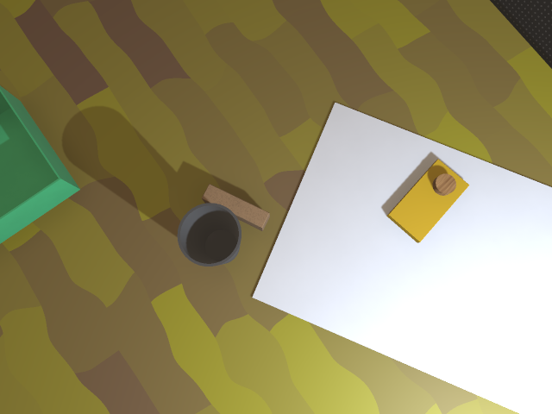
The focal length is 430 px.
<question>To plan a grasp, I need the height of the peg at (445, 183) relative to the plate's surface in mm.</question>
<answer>around 12 mm</answer>
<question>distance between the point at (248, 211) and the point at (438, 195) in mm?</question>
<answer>around 254 mm</answer>
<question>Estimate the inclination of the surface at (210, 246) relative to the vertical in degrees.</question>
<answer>around 89 deg</answer>
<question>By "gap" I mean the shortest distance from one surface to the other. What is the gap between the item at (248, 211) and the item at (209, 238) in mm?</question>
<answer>around 14 mm</answer>
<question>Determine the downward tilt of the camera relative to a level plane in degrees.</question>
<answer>around 79 deg</answer>
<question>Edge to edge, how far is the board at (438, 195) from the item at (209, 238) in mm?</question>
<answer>around 198 mm</answer>
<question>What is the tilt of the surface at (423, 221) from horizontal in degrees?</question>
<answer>around 0 deg</answer>
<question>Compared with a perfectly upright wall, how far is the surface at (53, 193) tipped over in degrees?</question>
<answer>around 0 deg</answer>
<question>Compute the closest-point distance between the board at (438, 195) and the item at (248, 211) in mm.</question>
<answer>around 157 mm</answer>
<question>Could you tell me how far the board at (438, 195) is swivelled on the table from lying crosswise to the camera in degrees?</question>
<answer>around 47 deg</answer>
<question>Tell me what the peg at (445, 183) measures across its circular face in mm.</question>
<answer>around 27 mm</answer>
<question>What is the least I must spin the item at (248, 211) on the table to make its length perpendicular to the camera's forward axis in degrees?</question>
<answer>around 26 deg</answer>
